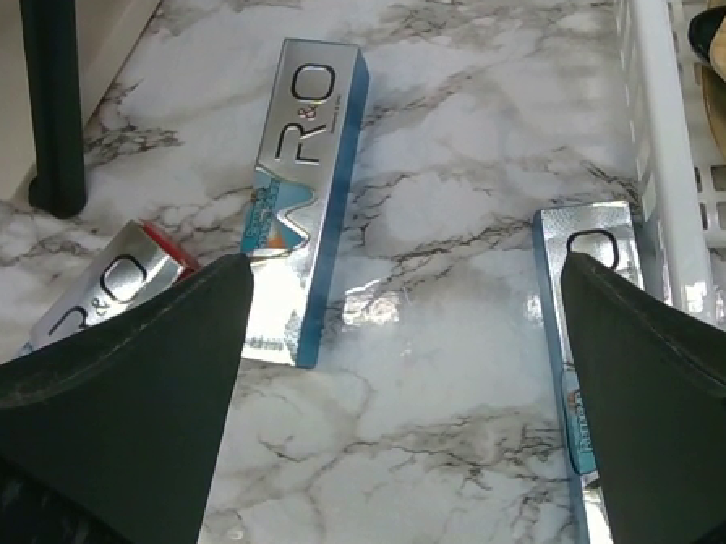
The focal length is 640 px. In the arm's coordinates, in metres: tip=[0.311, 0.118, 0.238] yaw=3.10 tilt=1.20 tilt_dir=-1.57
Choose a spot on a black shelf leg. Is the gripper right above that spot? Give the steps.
Black shelf leg: pixel (52, 127)
Where the gripper would land: (464, 347)
Error right in the image: about -0.227 m
Error up in the image: about 0.122 m
Image right, in the arm's axes = (cos(yaw), sin(yaw)) = (cos(3.10), sin(3.10)) = (-0.999, 0.042)
Image up, in the arm's axes = (-sin(yaw), cos(yaw)) = (-0.042, -0.999)
Move = error right * image right + error up * image up = -0.227 * (-0.999, 0.042) + 0.122 * (-0.042, -0.999) = (0.222, -0.131) m
Goal = tip + move = (0.311, 0.118) + (0.222, -0.131) = (0.533, -0.013) m
Distance to move = sqrt(0.222^2 + (-0.131)^2) = 0.258 m
Lined up (within 0.02 m)? 0.258 >= 0.02, so no
